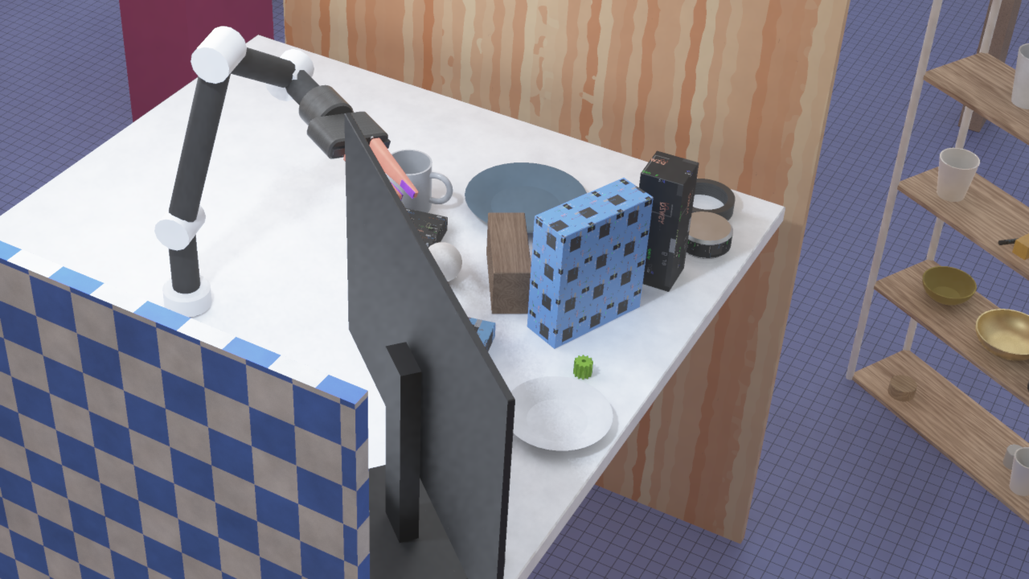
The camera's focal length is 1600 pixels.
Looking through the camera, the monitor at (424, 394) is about 1.8 m away.
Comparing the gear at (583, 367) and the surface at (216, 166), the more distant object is the surface at (216, 166).
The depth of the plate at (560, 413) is 2.2 m.
